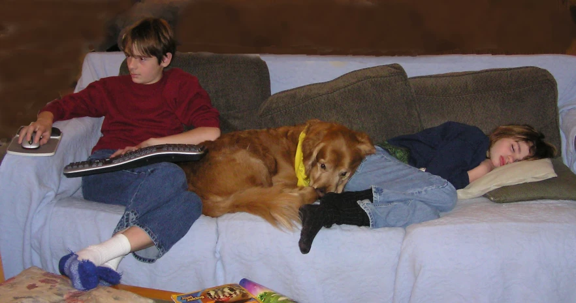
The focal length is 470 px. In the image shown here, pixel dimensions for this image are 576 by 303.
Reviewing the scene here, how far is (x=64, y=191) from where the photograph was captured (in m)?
2.06

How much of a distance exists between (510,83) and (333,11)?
3.83 ft

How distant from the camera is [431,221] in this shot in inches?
71.0

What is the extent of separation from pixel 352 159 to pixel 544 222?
783mm

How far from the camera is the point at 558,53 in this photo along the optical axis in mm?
3131

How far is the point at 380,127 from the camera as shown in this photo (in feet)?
7.74

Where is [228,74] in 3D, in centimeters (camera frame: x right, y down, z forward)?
(-31, -40, 248)

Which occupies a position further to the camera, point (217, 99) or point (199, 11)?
point (199, 11)

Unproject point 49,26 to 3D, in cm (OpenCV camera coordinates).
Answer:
(-144, -76, 288)

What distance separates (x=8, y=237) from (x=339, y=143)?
1421 millimetres

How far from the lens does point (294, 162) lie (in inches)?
87.2

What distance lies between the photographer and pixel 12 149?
1872mm

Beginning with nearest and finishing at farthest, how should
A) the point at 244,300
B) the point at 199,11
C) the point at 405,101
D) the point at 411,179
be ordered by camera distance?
the point at 244,300 < the point at 411,179 < the point at 405,101 < the point at 199,11

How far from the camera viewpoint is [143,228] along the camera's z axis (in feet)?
5.38

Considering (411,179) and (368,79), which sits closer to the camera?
(411,179)

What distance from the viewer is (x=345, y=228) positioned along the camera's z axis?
1.79 m

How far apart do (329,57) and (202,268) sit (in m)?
1.40

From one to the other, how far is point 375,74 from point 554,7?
4.81 feet

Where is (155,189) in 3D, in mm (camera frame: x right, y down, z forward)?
(-490, 139, 1752)

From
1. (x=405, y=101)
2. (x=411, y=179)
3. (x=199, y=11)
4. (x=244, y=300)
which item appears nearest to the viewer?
(x=244, y=300)

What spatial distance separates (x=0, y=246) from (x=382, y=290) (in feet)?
5.02

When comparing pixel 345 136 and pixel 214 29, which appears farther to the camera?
pixel 214 29

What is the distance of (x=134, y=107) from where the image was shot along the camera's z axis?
2.23 m
